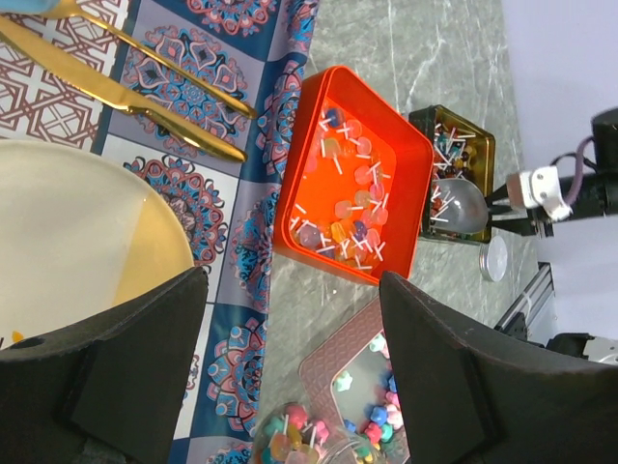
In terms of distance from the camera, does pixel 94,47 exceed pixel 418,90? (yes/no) No.
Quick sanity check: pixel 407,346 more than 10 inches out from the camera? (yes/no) No.
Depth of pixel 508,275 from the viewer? 29.1 inches.
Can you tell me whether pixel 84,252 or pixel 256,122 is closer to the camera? Pixel 84,252.
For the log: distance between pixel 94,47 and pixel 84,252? 5.9 inches.
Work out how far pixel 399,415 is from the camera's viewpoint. 18.9 inches.
